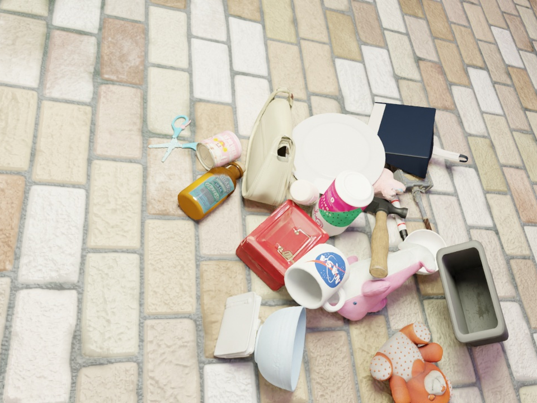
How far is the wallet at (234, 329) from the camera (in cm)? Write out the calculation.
Endpoints: (247, 292), (233, 358)
True size ≈ 12.4 cm
Size in the image = √((247 − 233)² + (358 − 292)²) = 67 px
Focal length ≈ 510 px
Depth = focal length × true size ÷ size in the image = 510 × 12.4 ÷ 67 = 94.4 cm
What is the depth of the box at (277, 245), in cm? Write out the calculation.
Endpoints: (307, 213), (251, 270)
True size ≈ 16.4 cm
Size in the image = √((307 − 251)² + (270 − 213)²) = 80 px
Depth = focal length × true size ÷ size in the image = 510 × 16.4 ÷ 80 = 104.5 cm
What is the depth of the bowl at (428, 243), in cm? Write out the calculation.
Endpoints: (424, 229), (424, 275)
True size ≈ 10.7 cm
Size in the image = 275 − 229 = 46 px
Depth = focal length × true size ÷ size in the image = 510 × 10.7 ÷ 46 = 118.6 cm
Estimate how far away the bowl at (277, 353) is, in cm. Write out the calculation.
Endpoints: (296, 306), (282, 389)
True size ≈ 15.1 cm
Size in the image = √((296 − 282)² + (389 − 306)²) = 84 px
Depth = focal length × true size ÷ size in the image = 510 × 15.1 ÷ 84 = 91.7 cm
